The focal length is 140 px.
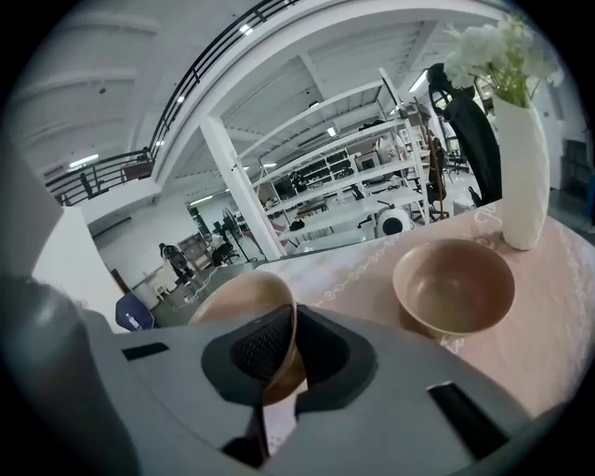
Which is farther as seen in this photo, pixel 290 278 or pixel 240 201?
pixel 240 201

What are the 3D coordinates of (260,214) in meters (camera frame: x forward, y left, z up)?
(1.947, 0.489, 0.308)

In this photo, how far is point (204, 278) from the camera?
2948mm

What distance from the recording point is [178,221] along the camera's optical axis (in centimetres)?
380.7

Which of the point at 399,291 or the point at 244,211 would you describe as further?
the point at 244,211

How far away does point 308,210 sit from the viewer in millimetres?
2526

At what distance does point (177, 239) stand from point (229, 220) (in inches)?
96.11

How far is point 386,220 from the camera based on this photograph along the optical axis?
1122 millimetres

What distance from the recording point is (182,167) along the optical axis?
102.70 inches

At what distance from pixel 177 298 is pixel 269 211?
2.940 metres

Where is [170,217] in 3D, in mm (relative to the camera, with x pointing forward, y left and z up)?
(3569, 3955, 599)

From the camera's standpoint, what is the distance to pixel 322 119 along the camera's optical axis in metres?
1.474

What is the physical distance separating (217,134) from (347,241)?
2431 millimetres

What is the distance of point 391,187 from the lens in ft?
5.375

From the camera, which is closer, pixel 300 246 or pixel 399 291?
pixel 399 291

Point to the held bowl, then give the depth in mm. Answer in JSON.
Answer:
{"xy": [244, 296], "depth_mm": 132}

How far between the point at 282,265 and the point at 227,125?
10.424 feet

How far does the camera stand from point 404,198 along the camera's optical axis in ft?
3.968
